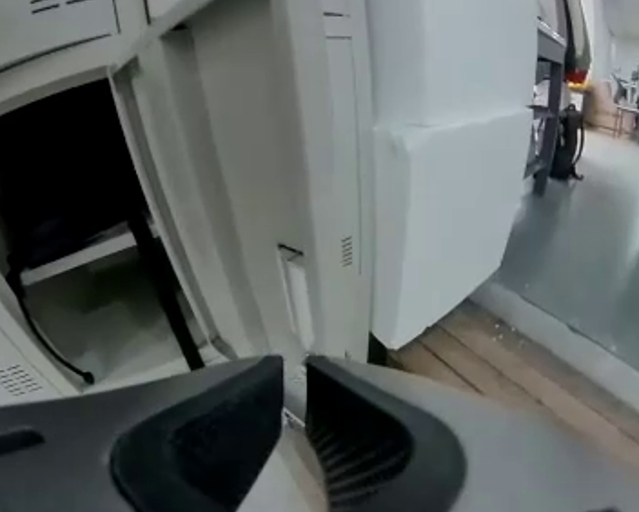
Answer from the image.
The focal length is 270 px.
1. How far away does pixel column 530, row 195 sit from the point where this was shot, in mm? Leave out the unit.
1275
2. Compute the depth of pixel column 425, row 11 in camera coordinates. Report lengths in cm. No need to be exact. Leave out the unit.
33
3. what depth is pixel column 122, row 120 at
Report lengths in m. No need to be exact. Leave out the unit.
0.23
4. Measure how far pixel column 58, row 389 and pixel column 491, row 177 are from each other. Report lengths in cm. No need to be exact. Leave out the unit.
94
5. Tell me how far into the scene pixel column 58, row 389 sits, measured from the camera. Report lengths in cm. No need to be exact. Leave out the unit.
31
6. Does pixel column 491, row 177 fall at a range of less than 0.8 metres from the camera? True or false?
true
